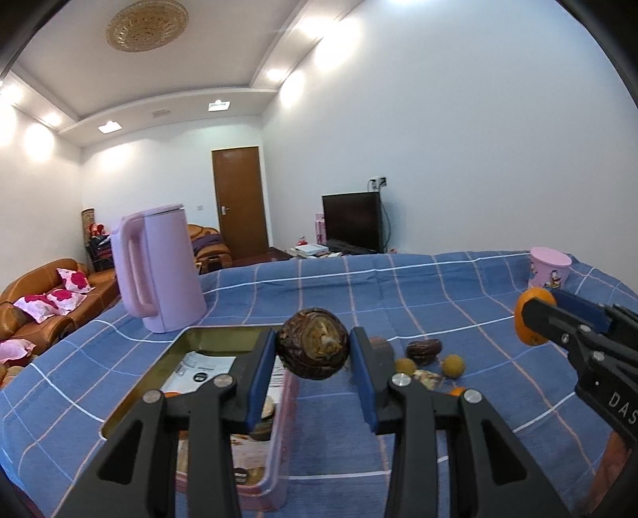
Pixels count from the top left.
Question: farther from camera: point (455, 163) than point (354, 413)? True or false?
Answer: True

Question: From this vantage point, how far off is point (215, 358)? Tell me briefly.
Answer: It's 287 mm away.

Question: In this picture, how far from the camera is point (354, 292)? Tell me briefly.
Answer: Looks like 425 mm.

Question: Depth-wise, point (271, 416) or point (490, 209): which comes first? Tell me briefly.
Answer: Point (271, 416) sits closer.

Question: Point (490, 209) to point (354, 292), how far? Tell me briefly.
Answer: Around 1058 mm, point to point.

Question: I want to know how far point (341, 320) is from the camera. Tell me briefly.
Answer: It's about 366 mm away.

